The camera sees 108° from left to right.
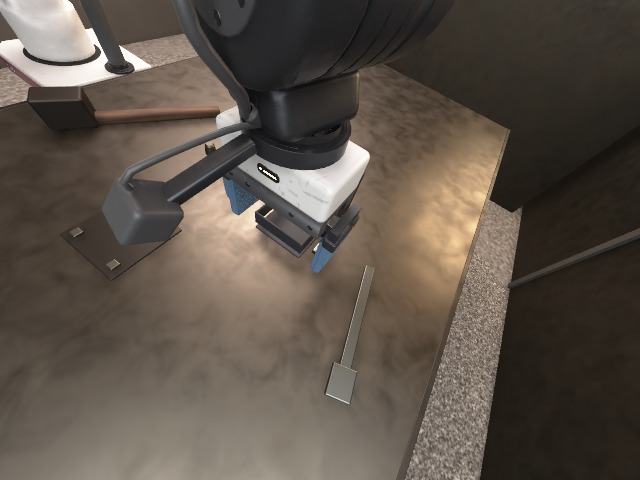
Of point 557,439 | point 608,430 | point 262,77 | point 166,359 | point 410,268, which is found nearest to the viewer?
point 262,77

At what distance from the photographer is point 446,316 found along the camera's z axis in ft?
1.606

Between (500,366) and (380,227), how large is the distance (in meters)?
1.271

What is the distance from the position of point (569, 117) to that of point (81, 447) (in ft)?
7.979

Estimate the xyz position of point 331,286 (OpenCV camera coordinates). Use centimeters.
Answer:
(2.3, 9.5, 47.3)

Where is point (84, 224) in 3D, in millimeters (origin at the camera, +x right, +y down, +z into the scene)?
(-440, -29, 434)

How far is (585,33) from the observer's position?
123.2 centimetres

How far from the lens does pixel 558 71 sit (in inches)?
53.73

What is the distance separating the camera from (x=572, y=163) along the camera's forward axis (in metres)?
1.588

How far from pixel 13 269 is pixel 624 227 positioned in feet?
6.880

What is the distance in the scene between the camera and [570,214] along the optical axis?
1.491m

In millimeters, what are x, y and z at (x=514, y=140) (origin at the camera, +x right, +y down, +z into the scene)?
(1410, -721, 1682)

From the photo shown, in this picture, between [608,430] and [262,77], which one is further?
[608,430]

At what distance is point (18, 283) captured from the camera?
369 millimetres

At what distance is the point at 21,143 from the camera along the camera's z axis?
0.503 meters

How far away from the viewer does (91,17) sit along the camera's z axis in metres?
0.711

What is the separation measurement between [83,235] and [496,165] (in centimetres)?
119.2

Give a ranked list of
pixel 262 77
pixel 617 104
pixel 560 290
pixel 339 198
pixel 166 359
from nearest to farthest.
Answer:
pixel 262 77 → pixel 339 198 → pixel 166 359 → pixel 560 290 → pixel 617 104

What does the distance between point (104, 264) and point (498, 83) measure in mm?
2209

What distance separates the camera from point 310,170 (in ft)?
0.455

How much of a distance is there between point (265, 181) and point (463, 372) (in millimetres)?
1502

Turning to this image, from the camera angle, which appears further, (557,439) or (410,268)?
(557,439)

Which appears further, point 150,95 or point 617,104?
point 617,104
